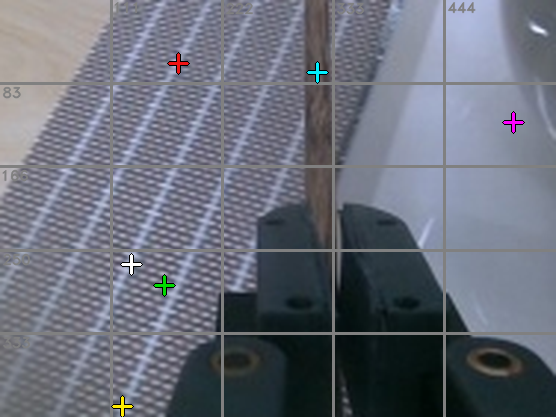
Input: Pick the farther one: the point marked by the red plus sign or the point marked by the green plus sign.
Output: The point marked by the red plus sign.
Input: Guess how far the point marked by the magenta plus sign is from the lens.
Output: 0.156 m.
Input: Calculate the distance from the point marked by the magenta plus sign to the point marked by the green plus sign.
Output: 0.091 m.
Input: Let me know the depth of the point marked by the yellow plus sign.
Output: 0.131 m.
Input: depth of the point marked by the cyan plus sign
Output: 0.141 m.
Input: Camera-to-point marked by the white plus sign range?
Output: 0.146 m.
